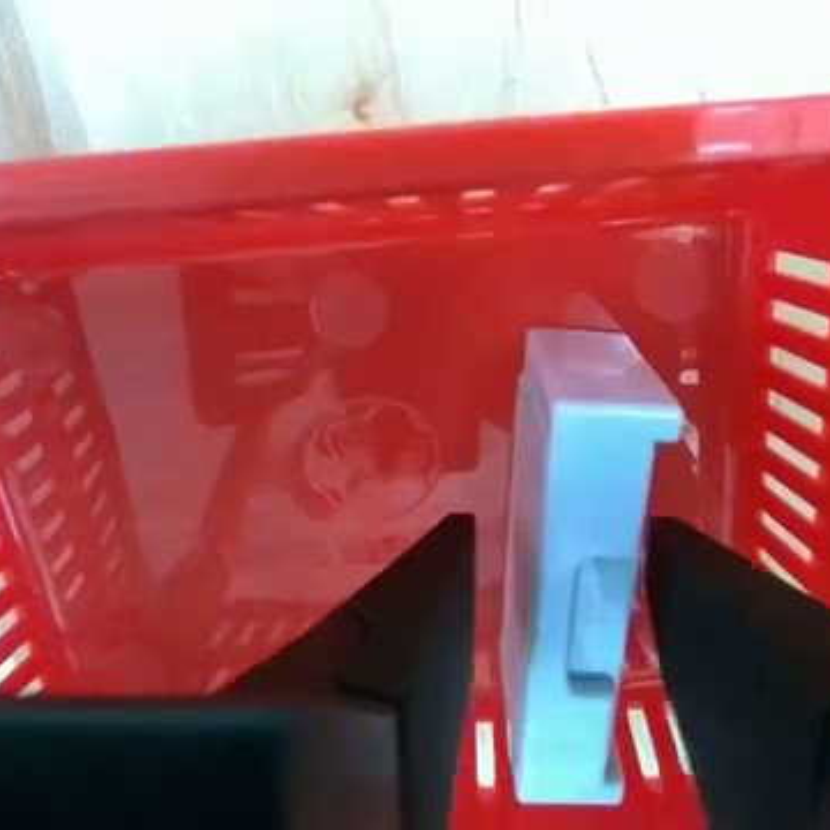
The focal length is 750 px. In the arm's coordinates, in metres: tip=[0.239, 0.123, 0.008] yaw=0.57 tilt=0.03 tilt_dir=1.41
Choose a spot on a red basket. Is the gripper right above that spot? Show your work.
Red basket: pixel (141, 365)
Going straight down, the gripper lands at: (567, 546)
Gap right in the picture: about -0.067 m
Gap up in the picture: about 0.022 m
Picture right, in the arm's axes = (cos(yaw), sin(yaw)) = (cos(0.57), sin(0.57)) = (0.842, 0.540)
Picture up, in the arm's axes = (-sin(yaw), cos(yaw)) = (-0.540, 0.842)
Move = gap right * picture right + gap up * picture up = -0.067 * (0.842, 0.540) + 0.022 * (-0.540, 0.842) = (-0.068, -0.018) m
New position = tip + move = (0.239, 0.123) + (-0.068, -0.018) = (0.171, 0.105) m
Length of the move = sqrt((-0.068)^2 + (-0.018)^2) = 0.070 m
Lined up (within 0.02 m)? 0.070 >= 0.02, so no
